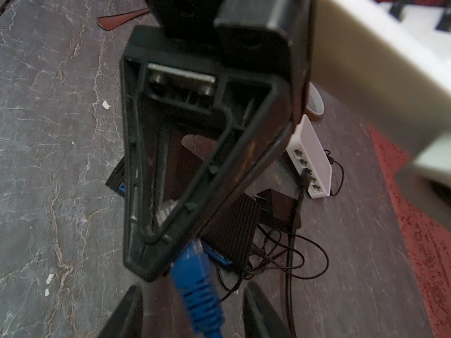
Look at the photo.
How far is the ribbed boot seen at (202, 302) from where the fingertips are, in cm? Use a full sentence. The distance from the fingertips to the ribbed boot seen at (202, 302) is 0.9 centimeters.
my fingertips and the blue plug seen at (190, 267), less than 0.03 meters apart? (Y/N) Y.
